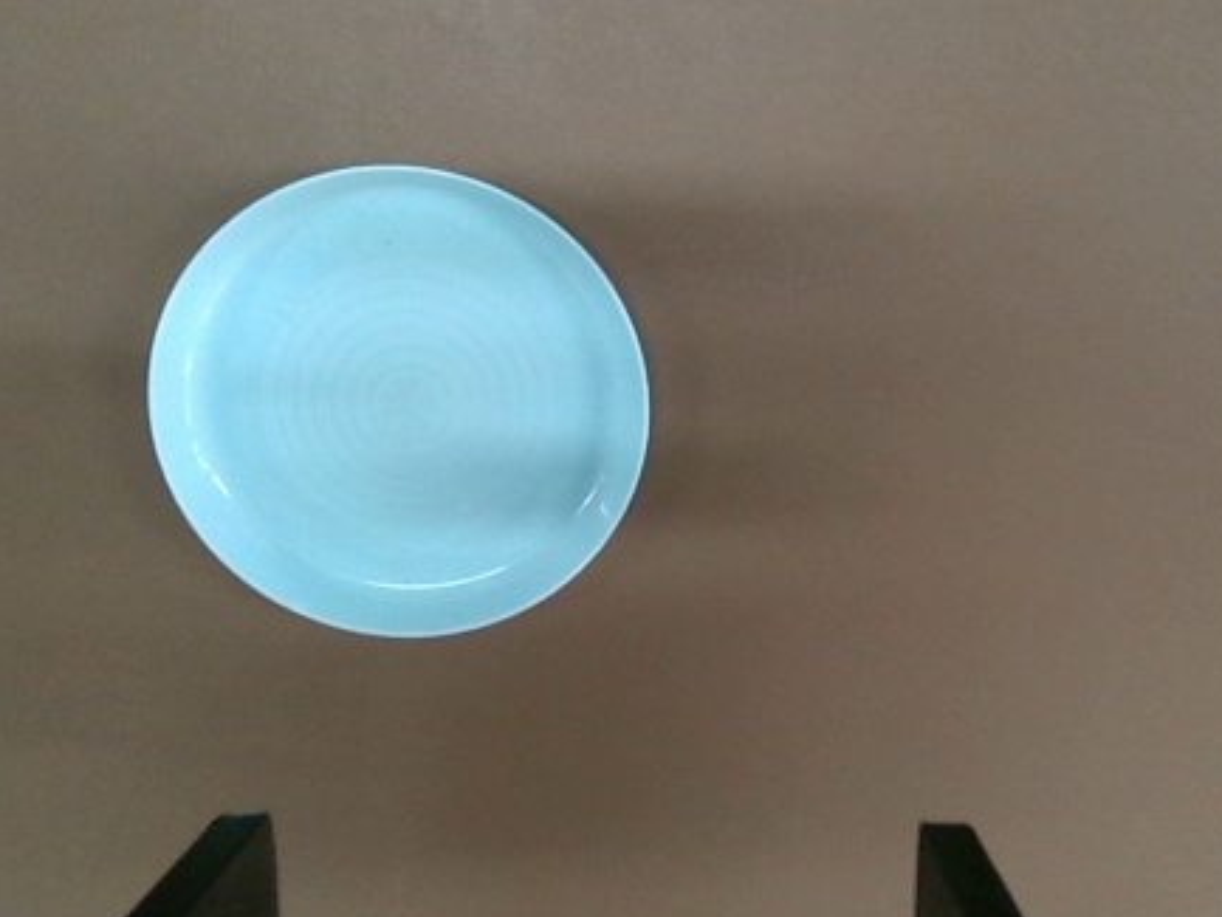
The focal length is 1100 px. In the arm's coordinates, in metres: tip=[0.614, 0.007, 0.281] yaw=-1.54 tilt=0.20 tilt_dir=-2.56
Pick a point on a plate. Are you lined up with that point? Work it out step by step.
Plate: at (399, 371)
Going straight down, the gripper lands at: (569, 405)
Gap right in the picture ≈ -0.065 m
Gap up in the picture ≈ 0.016 m
Picture right, in the arm's axes = (cos(yaw), sin(yaw)) = (cos(-1.54), sin(-1.54)) = (0.031, -1.000)
Picture up, in the arm's axes = (-sin(yaw), cos(yaw)) = (1.000, 0.031)
Move = gap right × picture right + gap up × picture up = -0.065 × (0.031, -1.000) + 0.016 × (1.000, 0.031) = (0.014, 0.065) m
Target = tip + move = (0.614, 0.007) + (0.014, 0.065) = (0.628, 0.072) m
Length of the move = √(0.014² + 0.065²) = 0.066 m
Lined up (within 0.02 m)? 0.066 ≥ 0.02, so no
